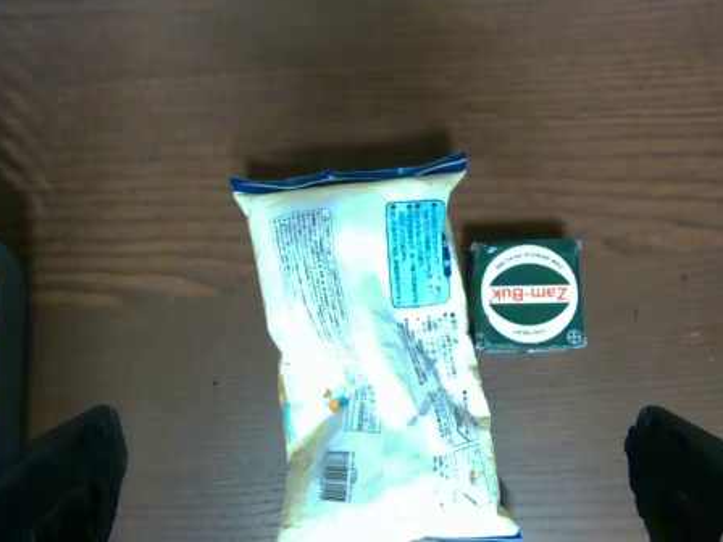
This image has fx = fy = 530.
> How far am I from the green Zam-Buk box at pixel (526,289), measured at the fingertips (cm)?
22.2 centimetres.
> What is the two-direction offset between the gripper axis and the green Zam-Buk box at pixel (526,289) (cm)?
8.8 centimetres to the right, 7.8 centimetres down.
